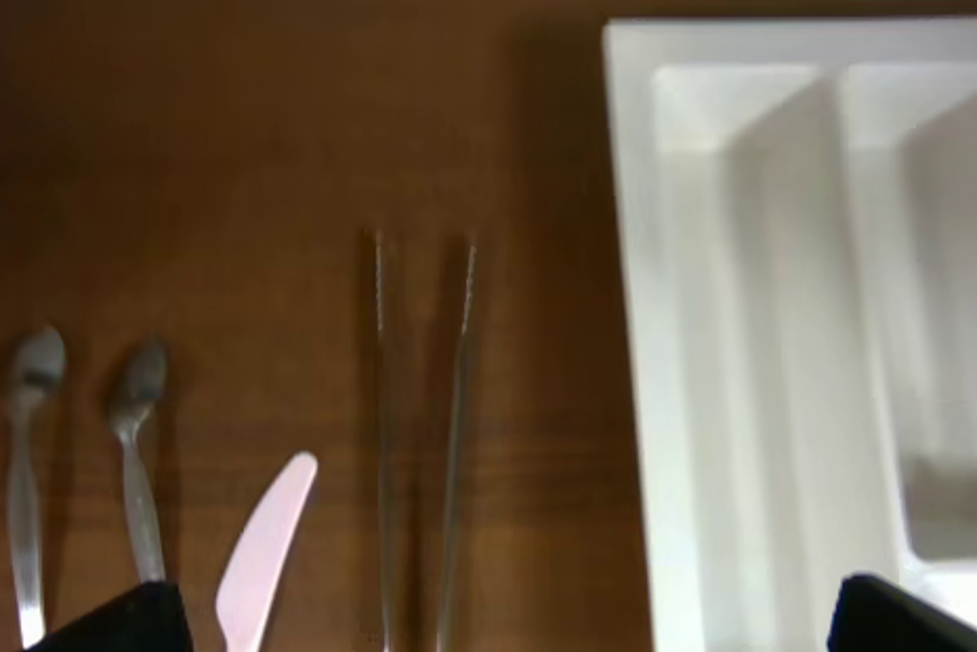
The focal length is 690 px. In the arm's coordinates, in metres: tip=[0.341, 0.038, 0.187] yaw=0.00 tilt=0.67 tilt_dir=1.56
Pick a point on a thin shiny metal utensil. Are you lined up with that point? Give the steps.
Thin shiny metal utensil: at (463, 343)
Spot straight below the gripper: (503, 552)
Offset right in the picture: about -0.020 m
Offset up in the picture: about 0.089 m
Picture right, in the arm's axes = (cos(yaw), sin(yaw)) = (cos(0.00), sin(0.00)) = (1.000, 0.000)
Picture up, in the arm's axes = (-sin(yaw), cos(yaw)) = (0.000, 1.000)
Move = offset right * picture right + offset up * picture up = -0.020 * (1.000, 0.000) + 0.089 * (0.000, 1.000) = (-0.020, 0.089) m
New position = tip + move = (0.341, 0.038) + (-0.020, 0.089) = (0.321, 0.127) m
Distance to move = sqrt((-0.020)^2 + 0.089^2) = 0.091 m
Lined up (within 0.02 m)? 0.091 >= 0.02, so no
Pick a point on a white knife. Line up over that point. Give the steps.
White knife: at (253, 571)
Spot straight below the gripper: (503, 552)
Offset right in the picture: about -0.103 m
Offset up in the picture: about -0.008 m
Picture right, in the arm's axes = (cos(yaw), sin(yaw)) = (cos(0.00), sin(0.00)) = (1.000, 0.000)
Picture up, in the arm's axes = (-sin(yaw), cos(yaw)) = (0.000, 1.000)
Move = offset right * picture right + offset up * picture up = -0.103 * (1.000, 0.000) + (-0.008) * (0.000, 1.000) = (-0.103, -0.008) m
New position = tip + move = (0.341, 0.038) + (-0.103, -0.008) = (0.238, 0.030) m
Distance to move = sqrt((-0.103)^2 + (-0.008)^2) = 0.103 m
Lined up already (within 0.02 m)? 0.103 >= 0.02, so no
